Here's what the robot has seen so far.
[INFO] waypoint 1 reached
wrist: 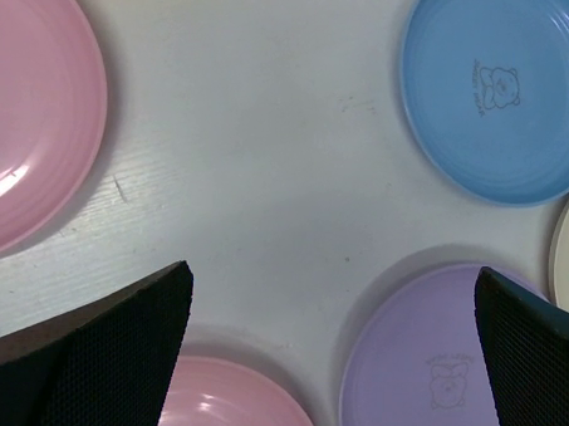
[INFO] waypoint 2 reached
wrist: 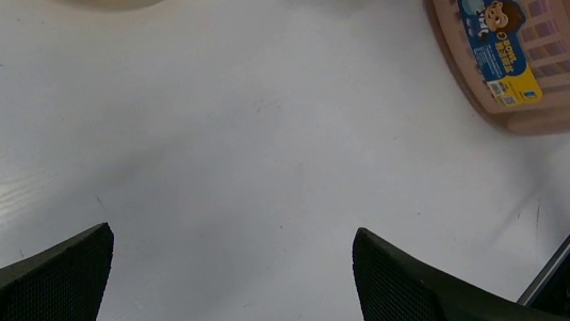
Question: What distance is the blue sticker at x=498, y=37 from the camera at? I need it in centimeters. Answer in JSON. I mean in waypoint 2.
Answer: {"estimate_cm": 43.6}

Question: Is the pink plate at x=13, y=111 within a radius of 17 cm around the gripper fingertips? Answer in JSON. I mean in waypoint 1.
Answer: {"estimate": false}

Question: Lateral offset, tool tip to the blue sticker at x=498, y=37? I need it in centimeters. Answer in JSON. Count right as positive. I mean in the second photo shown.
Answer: {"right_cm": 26.8}

